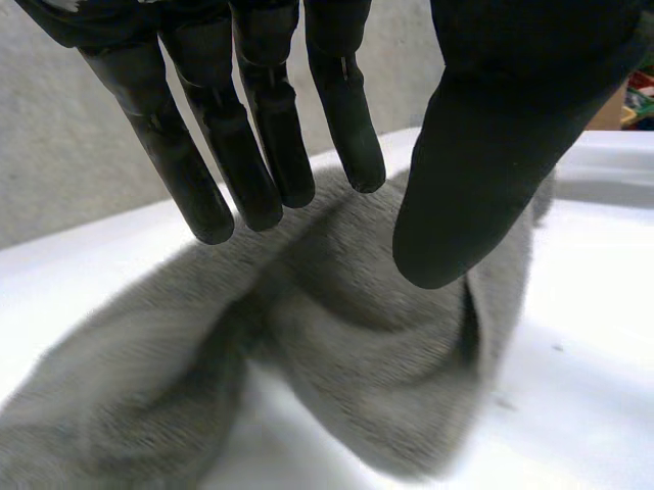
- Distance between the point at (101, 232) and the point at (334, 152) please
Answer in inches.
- About 20.4 in
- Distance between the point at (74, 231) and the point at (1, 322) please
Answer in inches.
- About 11.7 in
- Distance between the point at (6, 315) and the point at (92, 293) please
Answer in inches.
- About 3.1 in
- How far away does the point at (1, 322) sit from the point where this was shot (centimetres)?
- About 37.5 cm
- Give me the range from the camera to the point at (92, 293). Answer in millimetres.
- About 402 mm
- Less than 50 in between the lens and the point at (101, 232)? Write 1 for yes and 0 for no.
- 1
